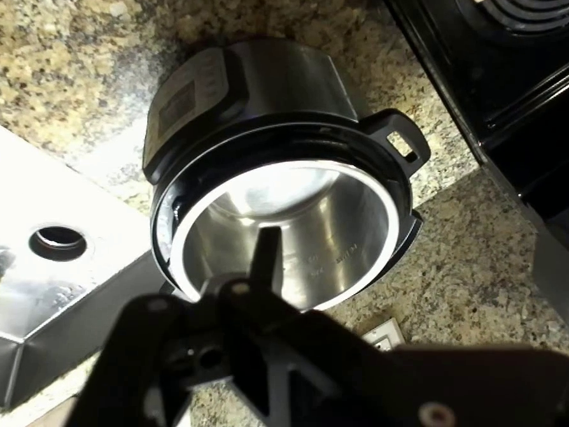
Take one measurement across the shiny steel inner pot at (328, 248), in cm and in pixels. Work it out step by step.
True span ≈ 22.8 cm
Edges: (142, 160), (410, 184)
Span in pixels = √((410 - 142)² + (184 - 160)²) = 269 px
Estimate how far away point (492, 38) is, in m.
0.496
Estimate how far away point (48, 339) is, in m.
0.897
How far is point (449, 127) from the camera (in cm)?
63.7
